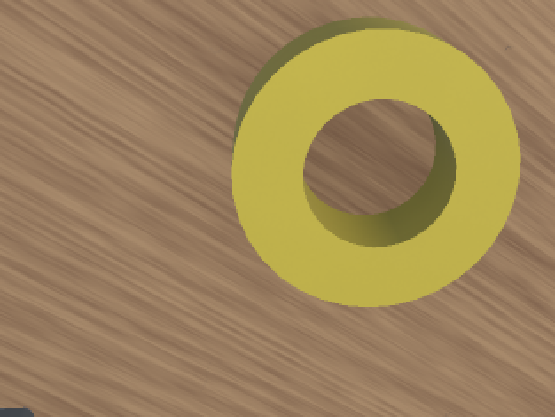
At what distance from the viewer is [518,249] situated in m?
0.19

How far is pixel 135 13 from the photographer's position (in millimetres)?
167

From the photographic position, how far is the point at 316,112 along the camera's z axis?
156 mm

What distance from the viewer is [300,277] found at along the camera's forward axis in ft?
0.55
